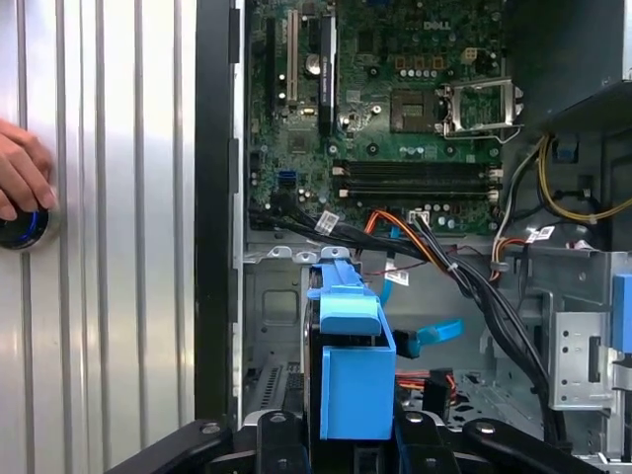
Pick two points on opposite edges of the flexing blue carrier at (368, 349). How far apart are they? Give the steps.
Physical span ≈ 2.0 cm
Edges: (323, 353), (394, 347)
Span in pixels = sqrt((394 - 323)^2 + (353 - 347)^2) = 71 px
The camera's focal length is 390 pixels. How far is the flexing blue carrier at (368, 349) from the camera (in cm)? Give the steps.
Distance from the camera = focal length * physical span / span in pixels = 390 * 2.0 / 71 = 11.0 cm
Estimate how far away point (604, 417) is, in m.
0.243
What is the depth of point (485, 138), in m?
0.365
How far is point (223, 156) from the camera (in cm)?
22.3
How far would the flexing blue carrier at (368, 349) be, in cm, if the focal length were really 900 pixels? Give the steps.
Distance from the camera = focal length * physical span / span in pixels = 900 * 2.0 / 71 = 25.4 cm
